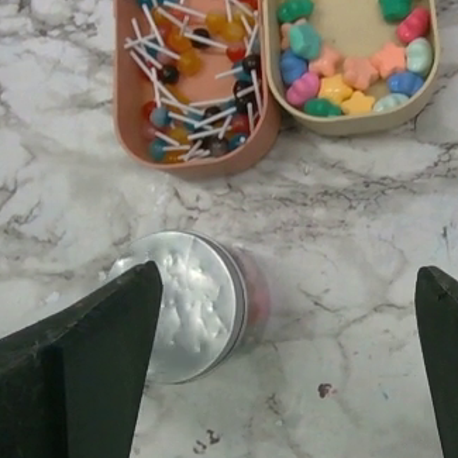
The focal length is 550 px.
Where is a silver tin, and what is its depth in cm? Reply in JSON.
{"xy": [203, 317], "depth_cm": 29.4}
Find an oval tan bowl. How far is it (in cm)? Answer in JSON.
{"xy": [347, 19], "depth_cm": 36.6}
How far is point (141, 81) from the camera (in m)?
0.379
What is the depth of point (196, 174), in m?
0.360
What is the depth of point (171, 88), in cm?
37.8
